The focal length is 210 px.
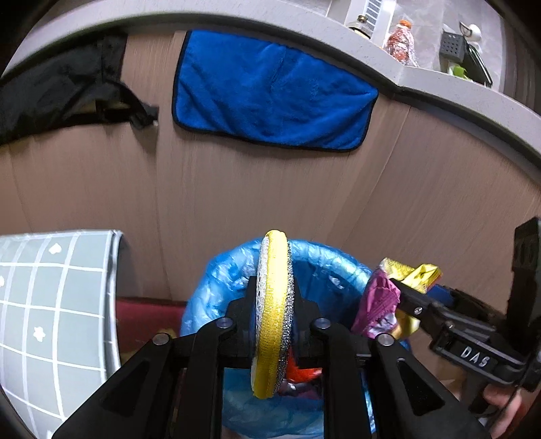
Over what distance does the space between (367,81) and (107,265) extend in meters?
0.486

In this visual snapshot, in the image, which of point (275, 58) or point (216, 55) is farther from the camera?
point (275, 58)

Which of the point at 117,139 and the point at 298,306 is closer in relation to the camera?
the point at 298,306

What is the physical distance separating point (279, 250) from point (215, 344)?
0.053m

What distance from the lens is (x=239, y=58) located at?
0.223 metres

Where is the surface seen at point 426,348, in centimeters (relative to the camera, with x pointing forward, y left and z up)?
(22.8, -25.8, -19.9)

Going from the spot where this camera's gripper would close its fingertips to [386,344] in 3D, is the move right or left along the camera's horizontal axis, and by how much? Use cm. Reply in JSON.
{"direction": "right", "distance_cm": 4.3}

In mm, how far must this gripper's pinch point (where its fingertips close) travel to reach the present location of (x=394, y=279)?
94

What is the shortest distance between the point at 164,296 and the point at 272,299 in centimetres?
59.8

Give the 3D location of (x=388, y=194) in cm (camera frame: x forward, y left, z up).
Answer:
(35.3, -22.7, 6.6)

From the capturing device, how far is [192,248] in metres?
0.449

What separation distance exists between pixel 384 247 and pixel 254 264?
10.87 inches

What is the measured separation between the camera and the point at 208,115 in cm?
27.0

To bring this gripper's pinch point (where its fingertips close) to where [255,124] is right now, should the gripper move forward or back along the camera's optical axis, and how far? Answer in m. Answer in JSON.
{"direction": "forward", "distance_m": 0.167}

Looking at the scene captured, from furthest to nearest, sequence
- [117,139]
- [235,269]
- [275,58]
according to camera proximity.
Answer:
[117,139] → [275,58] → [235,269]

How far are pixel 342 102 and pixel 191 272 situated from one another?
1.683ft

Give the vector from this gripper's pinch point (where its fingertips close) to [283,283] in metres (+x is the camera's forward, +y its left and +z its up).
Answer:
(-0.041, -0.006, 0.010)

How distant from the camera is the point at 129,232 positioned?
374 mm

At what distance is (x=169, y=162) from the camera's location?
312 mm

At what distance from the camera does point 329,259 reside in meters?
0.269

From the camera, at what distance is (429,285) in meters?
0.146

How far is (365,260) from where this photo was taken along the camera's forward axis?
407 mm

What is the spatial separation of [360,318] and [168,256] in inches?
17.47

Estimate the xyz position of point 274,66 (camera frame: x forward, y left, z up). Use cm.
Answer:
(24.3, -0.5, 24.2)

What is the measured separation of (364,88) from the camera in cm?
28.8

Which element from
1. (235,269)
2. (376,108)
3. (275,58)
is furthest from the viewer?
(376,108)
